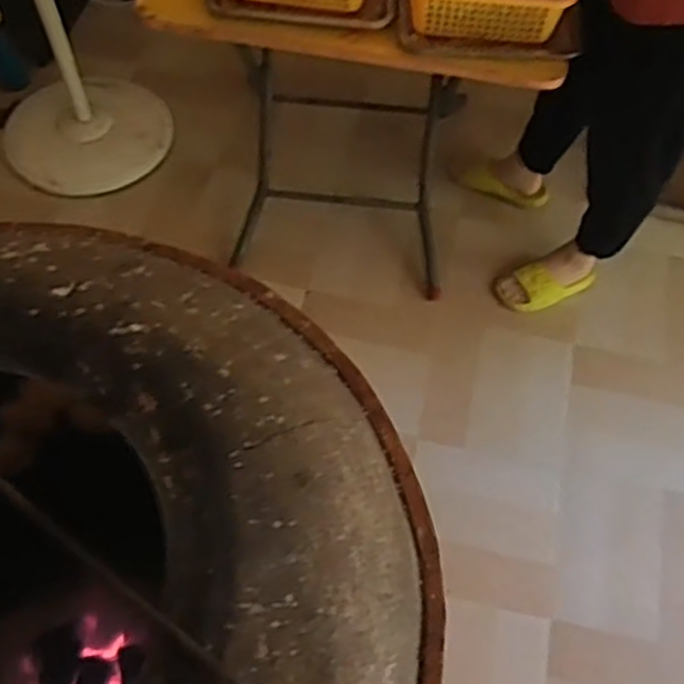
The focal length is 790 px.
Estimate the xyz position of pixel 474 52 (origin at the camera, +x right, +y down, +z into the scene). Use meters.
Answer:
(0.207, -0.448, 1.238)

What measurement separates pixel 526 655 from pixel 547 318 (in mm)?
759

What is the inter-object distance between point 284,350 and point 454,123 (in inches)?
62.84

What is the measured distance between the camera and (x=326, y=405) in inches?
26.78

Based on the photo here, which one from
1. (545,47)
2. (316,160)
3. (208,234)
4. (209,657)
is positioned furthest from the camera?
(316,160)

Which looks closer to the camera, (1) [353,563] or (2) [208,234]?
(1) [353,563]

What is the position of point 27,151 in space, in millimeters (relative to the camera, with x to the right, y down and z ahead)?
(-787, -477, 2055)

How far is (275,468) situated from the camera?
2.020 ft

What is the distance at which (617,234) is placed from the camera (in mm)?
1638

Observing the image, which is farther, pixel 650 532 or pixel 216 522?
pixel 650 532

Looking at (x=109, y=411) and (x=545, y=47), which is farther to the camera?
(x=545, y=47)

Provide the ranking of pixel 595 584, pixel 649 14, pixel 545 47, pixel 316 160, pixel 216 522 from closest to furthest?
pixel 216 522 < pixel 649 14 < pixel 545 47 < pixel 595 584 < pixel 316 160

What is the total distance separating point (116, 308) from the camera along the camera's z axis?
0.687 meters

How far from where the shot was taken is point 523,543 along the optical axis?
1464 mm

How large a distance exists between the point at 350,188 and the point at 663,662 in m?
1.358

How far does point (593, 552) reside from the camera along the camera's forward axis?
57.85 inches

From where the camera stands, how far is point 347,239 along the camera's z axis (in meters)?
1.874

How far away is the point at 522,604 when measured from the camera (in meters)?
1.425

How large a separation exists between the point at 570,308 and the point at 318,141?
802 millimetres

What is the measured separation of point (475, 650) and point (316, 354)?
872mm

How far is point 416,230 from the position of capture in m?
1.848

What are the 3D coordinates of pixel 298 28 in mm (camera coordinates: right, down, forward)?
(-67, -492, 1271)

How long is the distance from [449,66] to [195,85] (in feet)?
3.746
